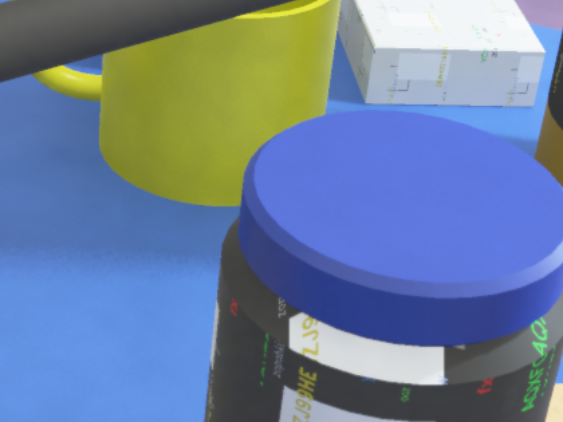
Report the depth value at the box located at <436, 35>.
634 mm.
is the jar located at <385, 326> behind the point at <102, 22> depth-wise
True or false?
False.
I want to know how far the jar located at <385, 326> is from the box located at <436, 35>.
362 mm.
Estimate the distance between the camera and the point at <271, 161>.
313 mm.
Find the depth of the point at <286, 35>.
529 mm.
